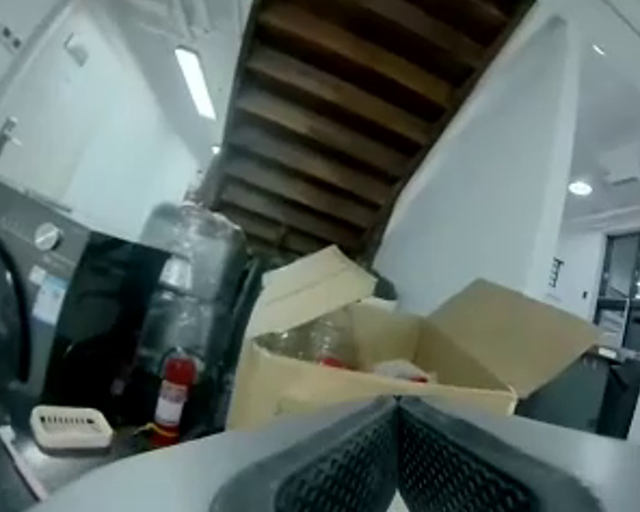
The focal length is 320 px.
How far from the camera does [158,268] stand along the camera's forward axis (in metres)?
1.209

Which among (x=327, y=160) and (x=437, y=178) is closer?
(x=437, y=178)

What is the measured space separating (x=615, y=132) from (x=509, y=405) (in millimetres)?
5589

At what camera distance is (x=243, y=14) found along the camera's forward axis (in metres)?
1.876

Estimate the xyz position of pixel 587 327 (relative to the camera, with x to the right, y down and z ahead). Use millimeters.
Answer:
(610, 180, 595)

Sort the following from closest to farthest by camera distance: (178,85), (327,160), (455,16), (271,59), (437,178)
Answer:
(455,16) → (271,59) → (437,178) → (327,160) → (178,85)

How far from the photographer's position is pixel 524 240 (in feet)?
3.089

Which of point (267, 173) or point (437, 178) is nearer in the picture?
point (437, 178)

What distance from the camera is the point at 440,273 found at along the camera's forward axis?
4.838 ft

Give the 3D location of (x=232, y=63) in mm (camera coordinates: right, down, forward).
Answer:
(-819, -1648, 2620)

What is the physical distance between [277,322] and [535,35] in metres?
1.859

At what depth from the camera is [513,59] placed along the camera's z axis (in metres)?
1.432

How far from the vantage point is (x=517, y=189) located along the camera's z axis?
1068 millimetres

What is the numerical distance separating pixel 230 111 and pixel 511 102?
64.63 inches

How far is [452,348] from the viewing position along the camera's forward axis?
88.0cm

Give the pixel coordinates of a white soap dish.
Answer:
(70, 428)

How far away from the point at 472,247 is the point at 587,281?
245.43 inches

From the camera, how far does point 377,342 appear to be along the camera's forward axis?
109.9 centimetres
